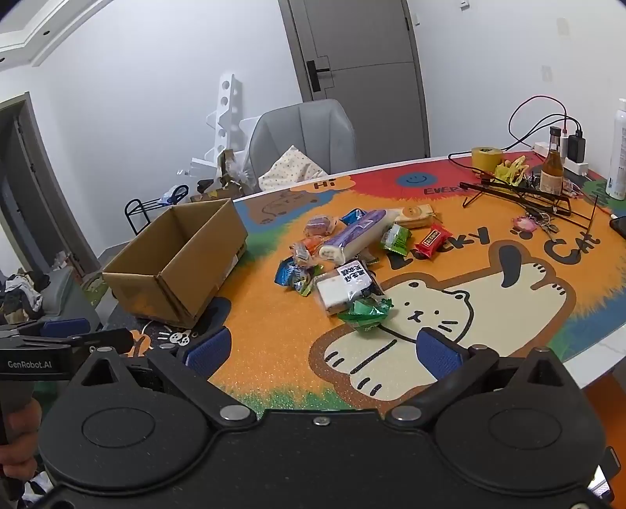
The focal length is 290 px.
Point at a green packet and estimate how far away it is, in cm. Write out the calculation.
Location: (394, 241)
Edge pixels: (384, 234), (406, 242)
Size in the image = √((406 - 384)² + (242 - 234)²) = 23 px
True size ≈ 3.5 cm
Distance = focal length × true size / size in the image = 290 × 3.5 / 23 = 44.1 cm
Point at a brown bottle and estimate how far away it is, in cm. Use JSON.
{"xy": [551, 183], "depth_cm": 43.4}
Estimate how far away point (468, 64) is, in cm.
107.9
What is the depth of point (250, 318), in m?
0.373
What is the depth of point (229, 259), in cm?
44.9
